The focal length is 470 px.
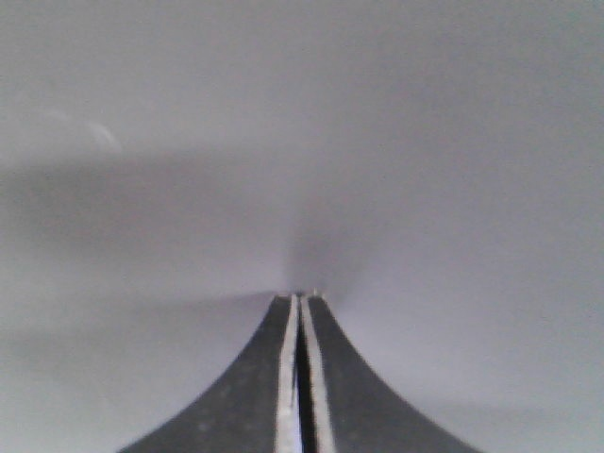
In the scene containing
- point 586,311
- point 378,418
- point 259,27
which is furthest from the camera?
point 586,311

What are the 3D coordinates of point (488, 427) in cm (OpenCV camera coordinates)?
(5.5, 6.2, 13.8)

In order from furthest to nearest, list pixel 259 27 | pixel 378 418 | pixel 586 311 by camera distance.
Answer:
1. pixel 586 311
2. pixel 259 27
3. pixel 378 418

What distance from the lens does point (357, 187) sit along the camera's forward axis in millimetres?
115

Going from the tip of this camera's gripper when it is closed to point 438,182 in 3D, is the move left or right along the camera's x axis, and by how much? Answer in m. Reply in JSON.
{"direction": "right", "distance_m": 0.033}

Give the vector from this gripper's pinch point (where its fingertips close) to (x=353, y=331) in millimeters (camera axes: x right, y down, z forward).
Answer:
(15, 4, 15)

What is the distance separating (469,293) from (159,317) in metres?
0.083

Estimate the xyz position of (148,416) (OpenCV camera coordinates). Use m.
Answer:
(-0.045, 0.060, 0.140)

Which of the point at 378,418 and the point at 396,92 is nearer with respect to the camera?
the point at 378,418

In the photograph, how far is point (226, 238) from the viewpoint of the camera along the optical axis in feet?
0.393

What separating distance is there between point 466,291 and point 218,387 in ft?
0.244

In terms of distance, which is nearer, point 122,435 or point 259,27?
point 259,27

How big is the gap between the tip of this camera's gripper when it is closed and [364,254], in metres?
0.026

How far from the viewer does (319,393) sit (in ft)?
0.246

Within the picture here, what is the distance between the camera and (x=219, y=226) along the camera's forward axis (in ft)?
0.389

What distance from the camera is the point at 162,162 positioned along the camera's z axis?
0.113 metres

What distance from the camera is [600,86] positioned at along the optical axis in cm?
10.9

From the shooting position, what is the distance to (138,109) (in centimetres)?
10.8

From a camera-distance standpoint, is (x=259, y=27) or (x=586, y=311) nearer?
(x=259, y=27)

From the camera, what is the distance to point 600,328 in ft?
0.424

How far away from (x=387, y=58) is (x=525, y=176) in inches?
1.71

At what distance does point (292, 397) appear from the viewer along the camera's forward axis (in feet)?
0.248

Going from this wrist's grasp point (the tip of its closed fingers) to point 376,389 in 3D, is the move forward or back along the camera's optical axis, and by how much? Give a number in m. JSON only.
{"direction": "back", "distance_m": 0.044}

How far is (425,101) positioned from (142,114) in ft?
0.214

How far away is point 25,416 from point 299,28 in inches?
5.24

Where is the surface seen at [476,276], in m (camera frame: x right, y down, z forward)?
(0.045, 0.016, 0.121)
